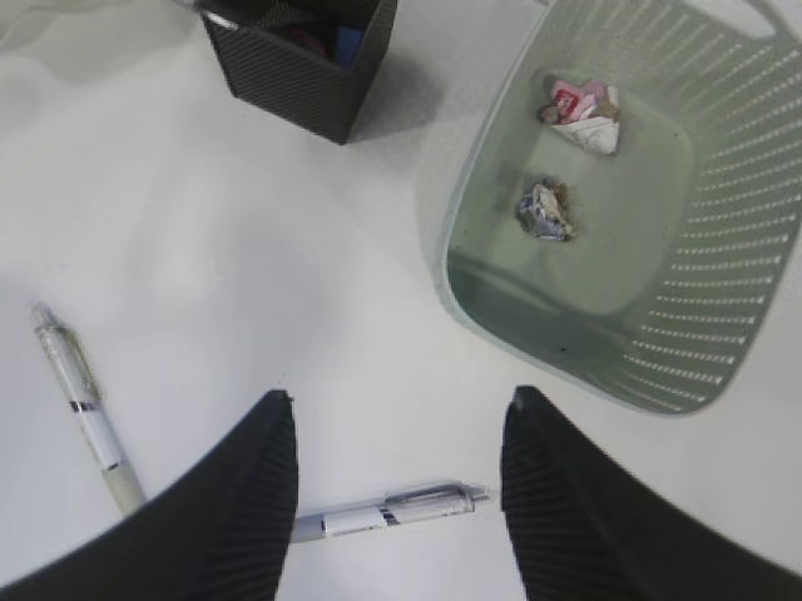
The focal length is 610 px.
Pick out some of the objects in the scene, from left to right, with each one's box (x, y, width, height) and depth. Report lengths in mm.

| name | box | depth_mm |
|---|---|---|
| white pen | [33, 303, 112, 213] | 329 |
| black mesh container | [199, 0, 198, 144] | 303 |
| white pen | [291, 482, 200, 61] | 344 |
| crumpled wrapper | [516, 180, 59, 62] | 354 |
| crumpled wrapper | [540, 80, 80, 75] | 357 |

